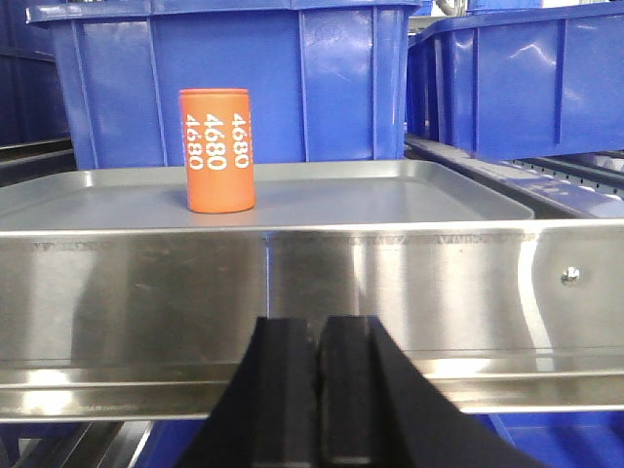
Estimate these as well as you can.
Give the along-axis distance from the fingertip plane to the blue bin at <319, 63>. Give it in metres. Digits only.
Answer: 0.379
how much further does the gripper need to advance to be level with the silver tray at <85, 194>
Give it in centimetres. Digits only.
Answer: 30.1
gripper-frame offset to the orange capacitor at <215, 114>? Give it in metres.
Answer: left: 0.059, then up: 0.022, then forward: 0.211
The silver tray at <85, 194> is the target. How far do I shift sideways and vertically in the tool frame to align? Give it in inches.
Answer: left: 7.6, then down: 2.4
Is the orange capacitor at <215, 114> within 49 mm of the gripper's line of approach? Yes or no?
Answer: no
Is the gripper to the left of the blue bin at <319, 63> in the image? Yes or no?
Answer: yes
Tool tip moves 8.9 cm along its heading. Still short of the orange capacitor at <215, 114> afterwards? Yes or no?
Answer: yes
